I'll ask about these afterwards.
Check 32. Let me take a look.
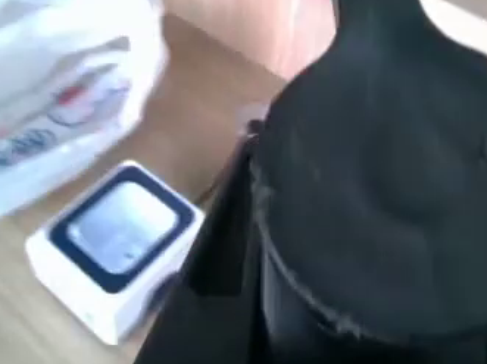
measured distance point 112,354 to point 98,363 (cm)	1
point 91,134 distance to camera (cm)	51
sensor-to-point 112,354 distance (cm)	38
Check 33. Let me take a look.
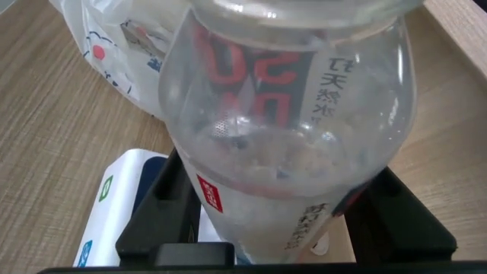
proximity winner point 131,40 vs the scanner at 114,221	scanner at 114,221
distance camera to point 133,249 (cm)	7
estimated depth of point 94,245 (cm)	15
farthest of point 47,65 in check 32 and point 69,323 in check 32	point 47,65 in check 32
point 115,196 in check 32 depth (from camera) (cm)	41
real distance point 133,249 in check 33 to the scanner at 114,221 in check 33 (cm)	10
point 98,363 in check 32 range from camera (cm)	38
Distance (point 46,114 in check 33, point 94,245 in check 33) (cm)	11
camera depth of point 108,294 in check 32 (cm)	37
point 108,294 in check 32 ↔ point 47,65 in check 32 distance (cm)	31
